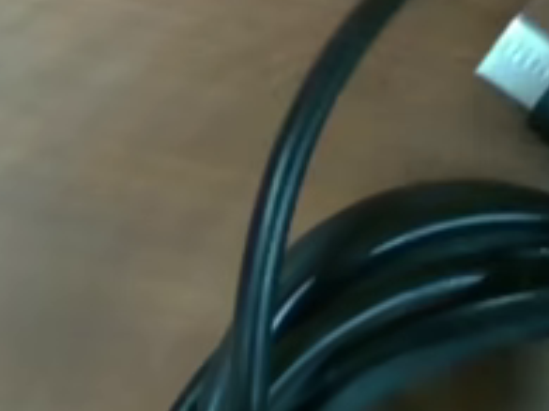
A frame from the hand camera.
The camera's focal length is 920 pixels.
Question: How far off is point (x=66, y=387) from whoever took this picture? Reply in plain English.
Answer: Point (x=66, y=387) lies at roughly 0.131 m from the camera.

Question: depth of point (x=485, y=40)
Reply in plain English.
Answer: The range from the camera to point (x=485, y=40) is 0.134 m.

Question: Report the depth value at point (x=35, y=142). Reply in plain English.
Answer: The image puts point (x=35, y=142) at a depth of 0.127 m.

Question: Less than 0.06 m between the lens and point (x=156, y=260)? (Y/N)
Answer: N

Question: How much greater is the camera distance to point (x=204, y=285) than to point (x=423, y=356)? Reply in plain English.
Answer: The difference in camera distance, point (x=204, y=285) minus point (x=423, y=356), is 0.020 m.

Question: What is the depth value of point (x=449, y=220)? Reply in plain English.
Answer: Relative to the camera, point (x=449, y=220) sits at a depth of 0.120 m.

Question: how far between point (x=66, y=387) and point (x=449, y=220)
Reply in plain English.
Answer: Point (x=66, y=387) and point (x=449, y=220) sit about 0.059 m from each other.

